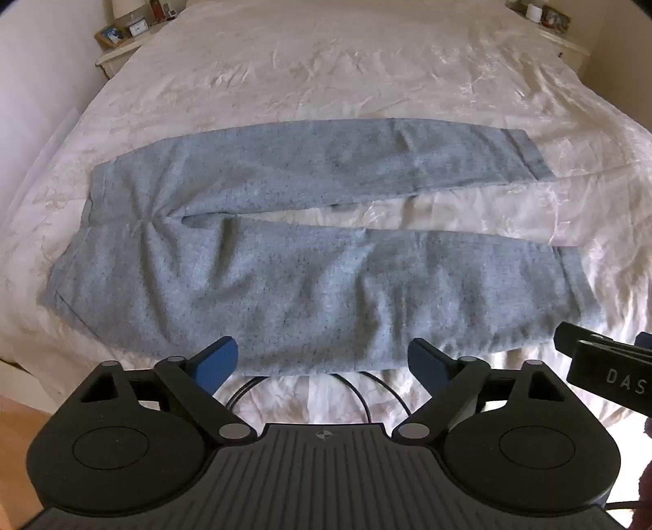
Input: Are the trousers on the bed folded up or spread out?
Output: The trousers are spread out flat with the legs apart.
Input: Am I right that the spot at (276, 501) is closer to the camera than the spot at (116, 188), or not? (Y/N)
Output: Y
Input: Need depth of the spot at (113, 136) from the camera. Tell me briefly.
Output: About 20.6 in.
Input: How far away does the bed @ (326, 73) sit from the point where this was shot? Tell me briefly.
Output: Maybe 21.9 in.
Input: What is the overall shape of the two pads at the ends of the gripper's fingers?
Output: Rounded, roughly circular
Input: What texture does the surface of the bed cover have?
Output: The bed cover has a wrinkled, slightly shiny texture.
Input: Along the viewing direction, how far away is the spot at (404, 180)? Tell me briefly.
Output: Looks like 16.7 in.
